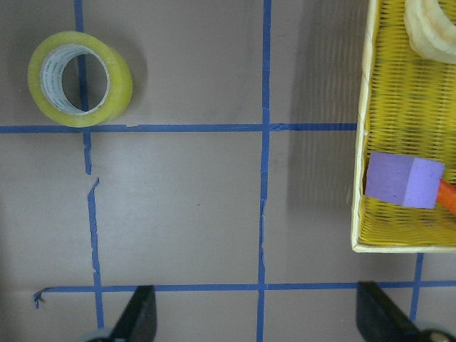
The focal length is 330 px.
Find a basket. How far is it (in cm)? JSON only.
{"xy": [407, 95], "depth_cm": 43.8}
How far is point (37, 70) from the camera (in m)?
0.39
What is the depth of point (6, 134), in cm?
44.7
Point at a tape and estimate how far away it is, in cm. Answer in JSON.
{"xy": [62, 46], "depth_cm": 38.4}
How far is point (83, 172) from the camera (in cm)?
45.7
